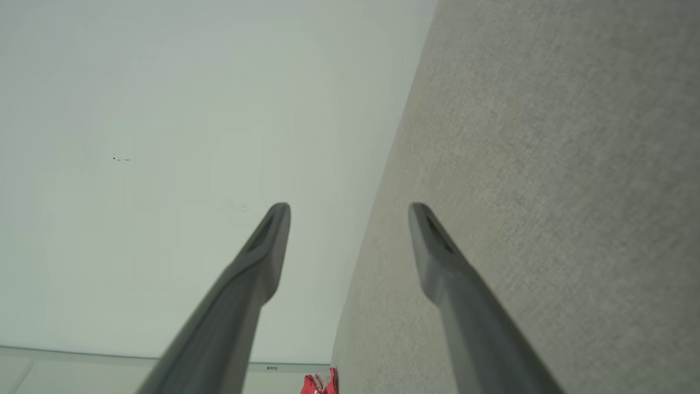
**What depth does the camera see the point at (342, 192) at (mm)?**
687 millimeters

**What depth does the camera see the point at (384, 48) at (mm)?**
530 millimeters

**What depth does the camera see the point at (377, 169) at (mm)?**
661 millimeters

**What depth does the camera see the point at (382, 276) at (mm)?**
357 millimeters

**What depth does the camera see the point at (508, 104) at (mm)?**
177 millimeters

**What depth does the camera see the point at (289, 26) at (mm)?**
501 millimeters

